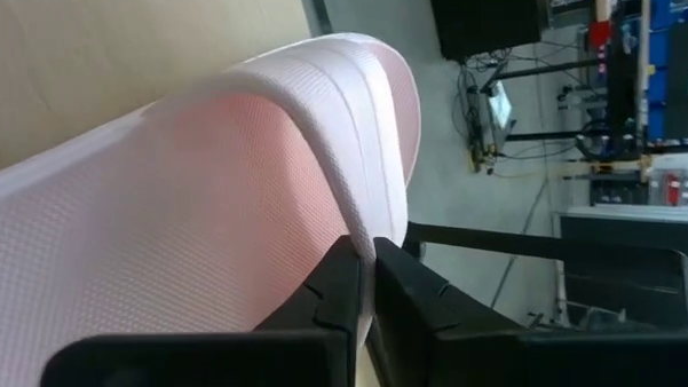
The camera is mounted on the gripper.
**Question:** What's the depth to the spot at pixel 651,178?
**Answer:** 4.319 meters

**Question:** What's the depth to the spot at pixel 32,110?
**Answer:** 0.098 meters

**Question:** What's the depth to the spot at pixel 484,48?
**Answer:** 2.219 meters

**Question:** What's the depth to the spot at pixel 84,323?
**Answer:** 0.123 meters

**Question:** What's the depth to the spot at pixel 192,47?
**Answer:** 0.133 meters

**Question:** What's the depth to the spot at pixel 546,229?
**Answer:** 4.514 meters

